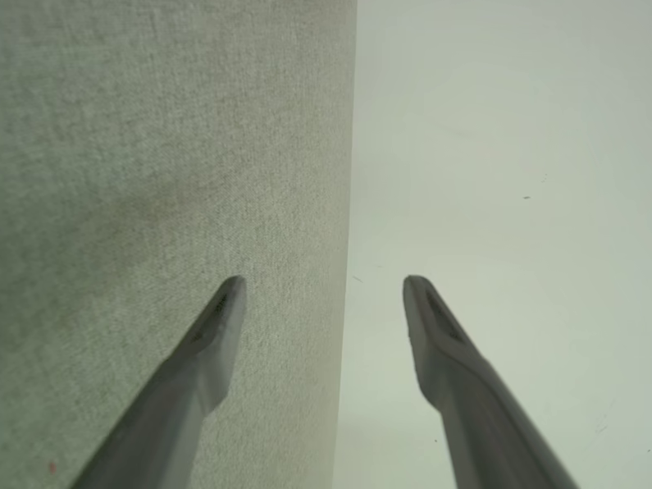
<question>Along the viewing direction, how far away is the point at (139, 269)? Report lengths in mm. Just the number.</question>
<answer>125</answer>
<question>camera to the point at (102, 84) distance pls
Report lengths in mm. Just the number.</question>
<answer>99</answer>
<question>Tell me how far into the scene the point at (181, 180) sits, measured from the camera. Report lengths in mm. Just the number.</question>
<answer>139</answer>
<question>Find the distance between the point at (139, 269) and the point at (178, 259). Report lengths in mm. Just the number.</question>
<answer>20</answer>
<question>Where along the depth axis is the point at (466, 432), counting from the camera? Report lengths in mm. Just the number.</question>
<answer>68</answer>
<question>From the camera, how far is the point at (20, 130)? Report lengths in mm. Just the number.</question>
<answer>81</answer>
